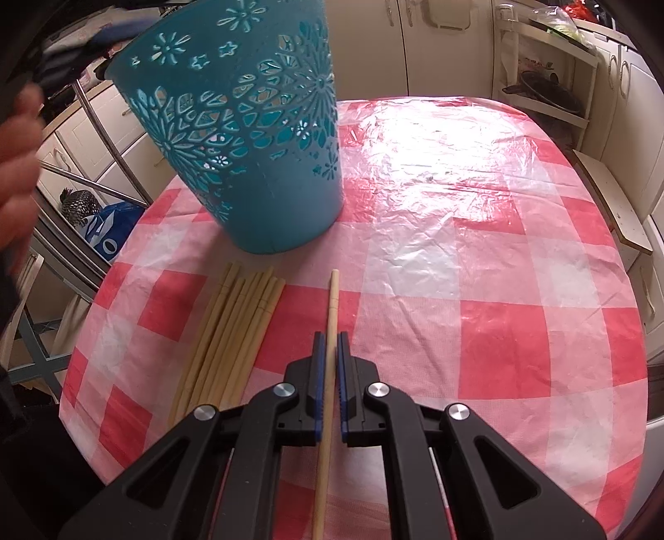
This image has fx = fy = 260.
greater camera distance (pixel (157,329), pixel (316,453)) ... pixel (157,329)
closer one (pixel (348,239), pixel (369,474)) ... pixel (369,474)
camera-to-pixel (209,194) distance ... 13 centimeters
